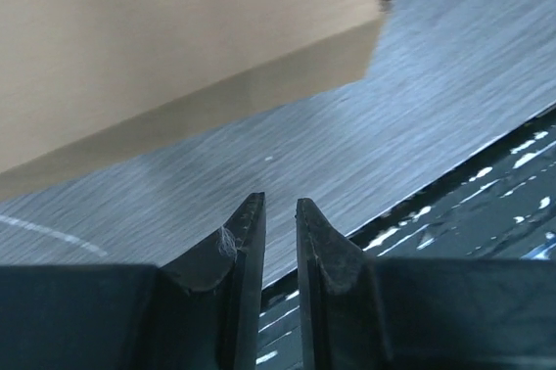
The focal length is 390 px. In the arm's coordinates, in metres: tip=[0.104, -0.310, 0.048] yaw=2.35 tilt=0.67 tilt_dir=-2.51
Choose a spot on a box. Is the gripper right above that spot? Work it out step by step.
Box: pixel (126, 36)
Spot straight below the gripper: (268, 174)
Offset right in the image ≈ -0.046 m
Offset up in the image ≈ 0.058 m
Image right, in the arm's axes = (cos(yaw), sin(yaw)) = (cos(2.35), sin(2.35)) = (-0.703, 0.711)
Image up, in the arm's axes = (-sin(yaw), cos(yaw)) = (-0.711, -0.703)
Move = offset right · image right + offset up · image up = -0.046 · (-0.703, 0.711) + 0.058 · (-0.711, -0.703) = (-0.009, -0.073) m
New position = tip + move = (0.104, -0.310) + (-0.009, -0.073) = (0.095, -0.383) m
Distance to move = √((-0.009)² + (-0.073)²) = 0.074 m
Lined up (within 0.02 m)? 0.074 ≥ 0.02, so no
